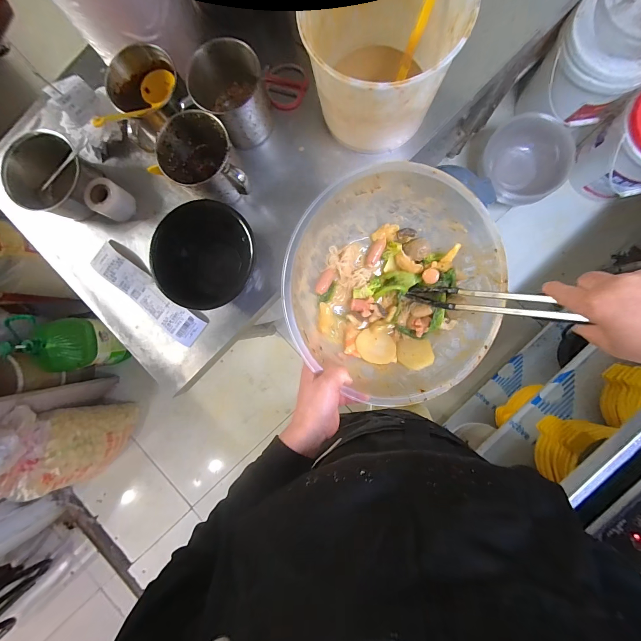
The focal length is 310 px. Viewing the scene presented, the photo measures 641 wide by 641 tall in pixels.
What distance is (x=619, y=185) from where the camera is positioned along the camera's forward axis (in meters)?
1.081

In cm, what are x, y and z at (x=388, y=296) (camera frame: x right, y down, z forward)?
(10.6, -3.7, 48.1)

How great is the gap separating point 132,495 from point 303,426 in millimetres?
1500

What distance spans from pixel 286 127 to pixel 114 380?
52.88 inches

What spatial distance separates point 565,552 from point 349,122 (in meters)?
0.519

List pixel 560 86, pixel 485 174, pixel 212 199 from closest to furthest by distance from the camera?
1. pixel 212 199
2. pixel 560 86
3. pixel 485 174

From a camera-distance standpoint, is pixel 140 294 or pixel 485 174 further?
pixel 485 174

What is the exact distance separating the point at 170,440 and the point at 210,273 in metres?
1.130

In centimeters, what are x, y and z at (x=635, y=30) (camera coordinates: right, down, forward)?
(96.7, -88.8, 95.4)

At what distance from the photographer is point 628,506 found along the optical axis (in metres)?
0.474

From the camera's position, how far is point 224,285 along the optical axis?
546 mm

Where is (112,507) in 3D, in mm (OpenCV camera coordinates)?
(-946, 850, 1416)

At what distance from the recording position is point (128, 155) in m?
0.580

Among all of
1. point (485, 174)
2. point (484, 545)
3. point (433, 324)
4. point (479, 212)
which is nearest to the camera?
point (484, 545)

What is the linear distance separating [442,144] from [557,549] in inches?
48.02

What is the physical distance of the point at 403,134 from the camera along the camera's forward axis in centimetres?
50.0

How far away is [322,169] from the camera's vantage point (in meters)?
0.563

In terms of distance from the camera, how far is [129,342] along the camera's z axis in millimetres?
579

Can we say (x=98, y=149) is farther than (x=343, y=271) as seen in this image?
Yes

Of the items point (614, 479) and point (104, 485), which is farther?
point (104, 485)

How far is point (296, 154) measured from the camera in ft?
1.846

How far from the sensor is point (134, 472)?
4.600 ft

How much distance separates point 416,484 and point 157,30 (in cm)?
68.9
